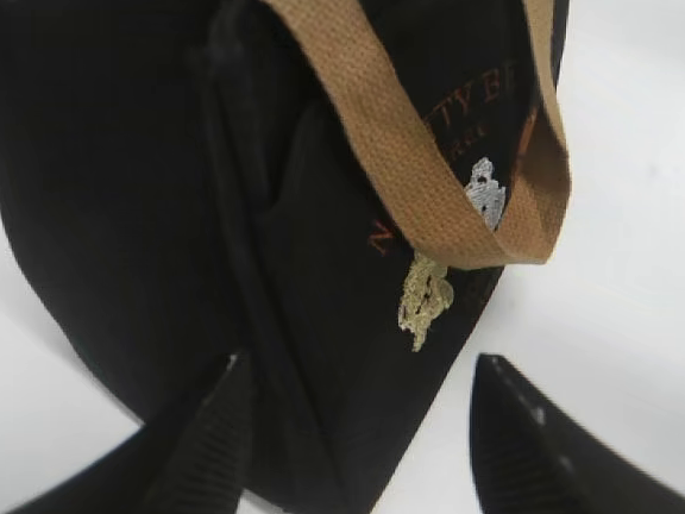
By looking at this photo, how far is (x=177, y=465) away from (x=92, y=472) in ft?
0.035

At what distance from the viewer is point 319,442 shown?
158 mm

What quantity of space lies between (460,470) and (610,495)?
13.3cm

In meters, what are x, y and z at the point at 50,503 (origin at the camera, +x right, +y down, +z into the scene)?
(-0.034, 0.028, 0.069)

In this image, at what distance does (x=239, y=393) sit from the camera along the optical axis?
0.356 feet

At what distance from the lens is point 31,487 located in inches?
7.88

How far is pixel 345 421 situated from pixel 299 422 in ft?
0.049

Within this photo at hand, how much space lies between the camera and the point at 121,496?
7.1 cm

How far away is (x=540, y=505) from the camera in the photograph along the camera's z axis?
0.081m

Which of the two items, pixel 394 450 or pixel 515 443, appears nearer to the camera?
pixel 515 443

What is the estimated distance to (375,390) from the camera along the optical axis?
0.557 ft

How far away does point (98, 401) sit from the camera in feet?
0.720

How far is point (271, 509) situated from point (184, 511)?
0.416ft

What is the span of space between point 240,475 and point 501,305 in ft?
0.513

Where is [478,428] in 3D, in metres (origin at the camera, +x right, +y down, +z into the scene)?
(0.026, 0.032, 0.111)

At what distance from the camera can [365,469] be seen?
0.177 metres

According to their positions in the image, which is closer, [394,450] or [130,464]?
[130,464]

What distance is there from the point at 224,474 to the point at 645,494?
64mm

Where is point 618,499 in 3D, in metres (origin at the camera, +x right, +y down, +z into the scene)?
(0.033, 0.029, 0.071)

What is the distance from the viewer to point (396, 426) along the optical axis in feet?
0.615
